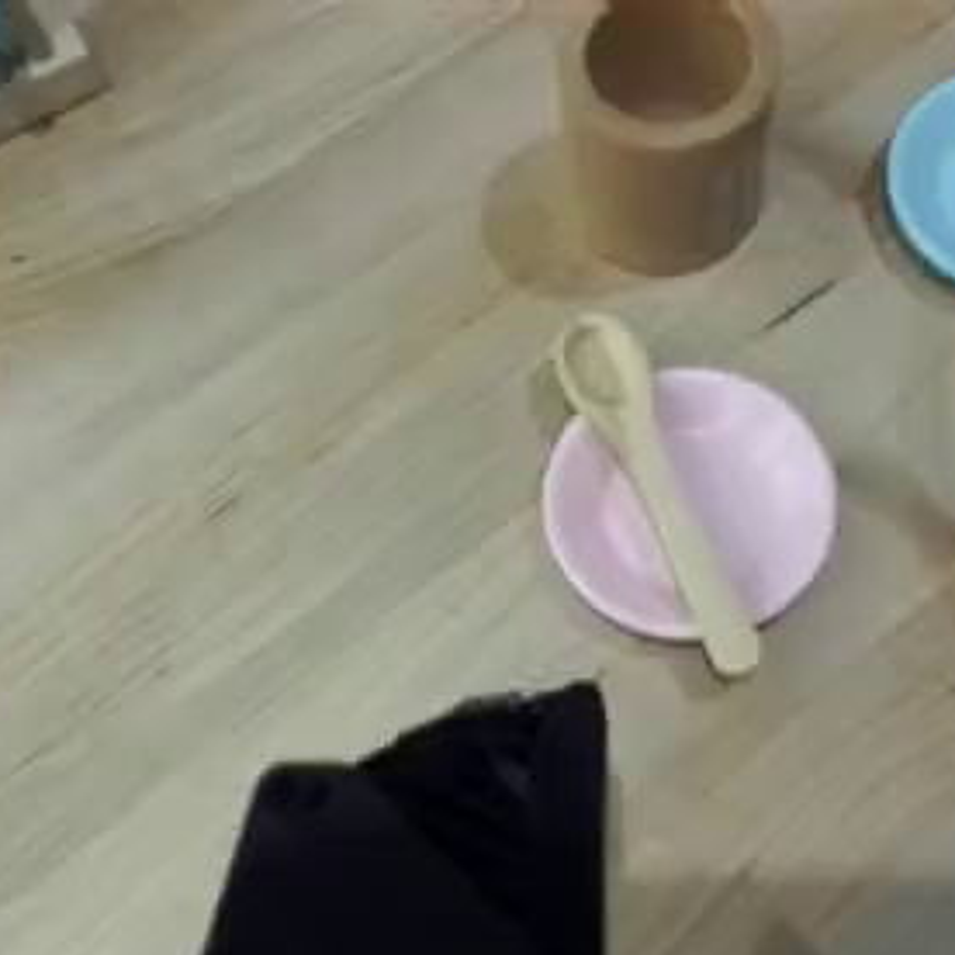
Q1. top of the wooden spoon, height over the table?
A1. 19 millimeters

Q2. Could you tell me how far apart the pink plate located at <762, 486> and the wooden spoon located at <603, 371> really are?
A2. 54 millimeters

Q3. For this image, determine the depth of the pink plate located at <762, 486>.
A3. 346 millimeters

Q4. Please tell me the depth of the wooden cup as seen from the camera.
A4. 365 millimeters

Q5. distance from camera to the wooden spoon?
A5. 348 millimeters

